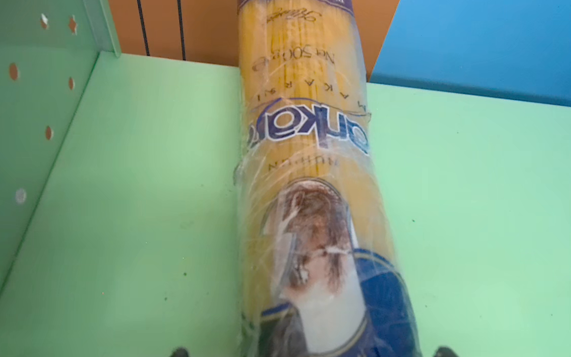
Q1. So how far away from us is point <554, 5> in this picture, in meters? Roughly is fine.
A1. 0.32 meters

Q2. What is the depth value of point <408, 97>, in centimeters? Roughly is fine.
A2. 22 centimeters

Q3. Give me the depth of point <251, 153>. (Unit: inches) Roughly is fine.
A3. 6 inches

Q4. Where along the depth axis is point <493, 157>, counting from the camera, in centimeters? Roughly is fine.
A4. 20 centimeters

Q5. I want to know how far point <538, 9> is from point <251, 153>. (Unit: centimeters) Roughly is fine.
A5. 35 centimeters

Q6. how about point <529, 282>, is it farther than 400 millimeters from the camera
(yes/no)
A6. no

